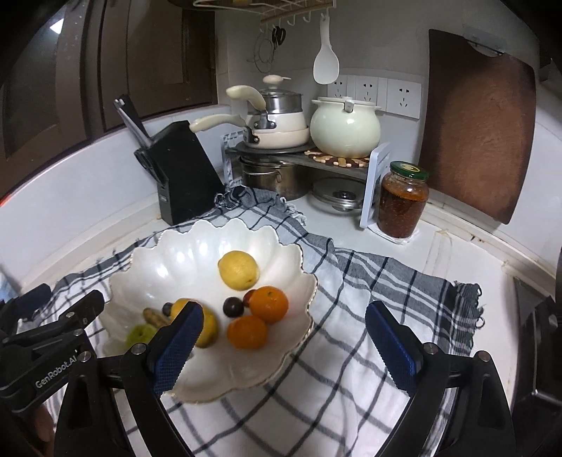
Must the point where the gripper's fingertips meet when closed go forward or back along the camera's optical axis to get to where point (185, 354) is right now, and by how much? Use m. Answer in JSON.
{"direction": "back", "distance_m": 0.046}

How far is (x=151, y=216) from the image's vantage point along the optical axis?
1.632ft

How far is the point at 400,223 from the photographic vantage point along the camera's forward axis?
39.4 cm

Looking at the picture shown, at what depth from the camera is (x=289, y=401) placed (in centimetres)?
19.1

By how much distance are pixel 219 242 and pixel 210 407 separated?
25.4 cm

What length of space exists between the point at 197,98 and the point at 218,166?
0.238 meters

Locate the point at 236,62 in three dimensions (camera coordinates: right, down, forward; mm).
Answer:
(-141, -534, 470)

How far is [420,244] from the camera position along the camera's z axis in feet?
1.335

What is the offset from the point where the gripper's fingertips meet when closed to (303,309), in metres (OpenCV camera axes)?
(0.021, 0.039, 0.105)

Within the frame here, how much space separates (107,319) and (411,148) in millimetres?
670

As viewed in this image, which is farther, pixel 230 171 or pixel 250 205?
pixel 230 171

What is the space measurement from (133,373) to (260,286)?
26.7cm

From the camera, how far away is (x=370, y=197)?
0.377 meters

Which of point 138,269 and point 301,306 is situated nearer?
point 301,306

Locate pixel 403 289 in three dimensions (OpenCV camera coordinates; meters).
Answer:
(0.194, 0.077, 0.309)

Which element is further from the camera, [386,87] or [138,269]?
[386,87]

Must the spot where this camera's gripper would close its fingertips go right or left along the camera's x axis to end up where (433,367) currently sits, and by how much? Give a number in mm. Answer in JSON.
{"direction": "right", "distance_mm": 51}

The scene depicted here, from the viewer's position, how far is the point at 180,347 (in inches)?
3.12

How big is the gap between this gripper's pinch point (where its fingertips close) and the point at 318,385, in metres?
0.152

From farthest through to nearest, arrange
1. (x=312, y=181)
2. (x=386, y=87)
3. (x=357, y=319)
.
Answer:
(x=312, y=181) > (x=386, y=87) > (x=357, y=319)

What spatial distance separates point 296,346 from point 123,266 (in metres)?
0.385

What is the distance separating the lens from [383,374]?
205 mm

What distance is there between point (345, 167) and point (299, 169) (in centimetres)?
15.2

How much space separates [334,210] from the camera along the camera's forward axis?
0.521m

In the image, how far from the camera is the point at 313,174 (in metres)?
0.563

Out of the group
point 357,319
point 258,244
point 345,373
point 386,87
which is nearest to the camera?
point 345,373

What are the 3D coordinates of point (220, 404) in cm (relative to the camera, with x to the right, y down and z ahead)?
(-7.2, 18.2, 18.4)
